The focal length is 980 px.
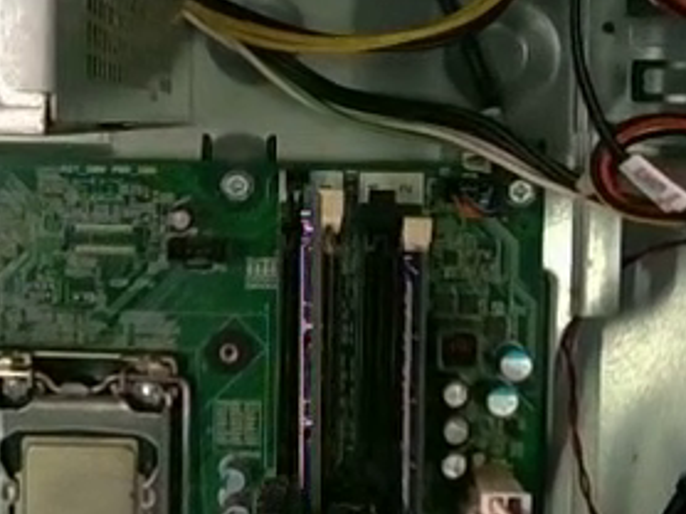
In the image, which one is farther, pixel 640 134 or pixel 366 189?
pixel 366 189

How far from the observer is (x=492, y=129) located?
0.814ft

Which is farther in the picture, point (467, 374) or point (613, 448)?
point (613, 448)

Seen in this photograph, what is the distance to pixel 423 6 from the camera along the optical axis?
10.14 inches

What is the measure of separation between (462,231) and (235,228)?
58mm

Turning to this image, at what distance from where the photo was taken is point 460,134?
0.816 feet

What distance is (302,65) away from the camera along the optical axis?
0.788ft

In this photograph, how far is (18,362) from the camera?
25.2 cm

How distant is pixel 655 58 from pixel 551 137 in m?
0.03

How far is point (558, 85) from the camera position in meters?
0.26

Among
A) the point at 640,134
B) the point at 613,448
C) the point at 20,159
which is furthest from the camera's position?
the point at 613,448

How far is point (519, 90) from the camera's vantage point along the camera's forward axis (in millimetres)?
261

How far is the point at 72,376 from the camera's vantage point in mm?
255

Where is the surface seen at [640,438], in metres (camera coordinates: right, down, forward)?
(0.080, 0.048, 0.280)

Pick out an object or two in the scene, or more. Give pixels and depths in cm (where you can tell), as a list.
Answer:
- ram [307, 347]
- CPU socket [80, 497]: 25.4 cm

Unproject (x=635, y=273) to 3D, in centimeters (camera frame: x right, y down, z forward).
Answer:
(7.8, 0.4, 27.4)

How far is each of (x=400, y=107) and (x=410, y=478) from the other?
92 mm

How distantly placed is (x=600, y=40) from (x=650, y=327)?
0.259 feet
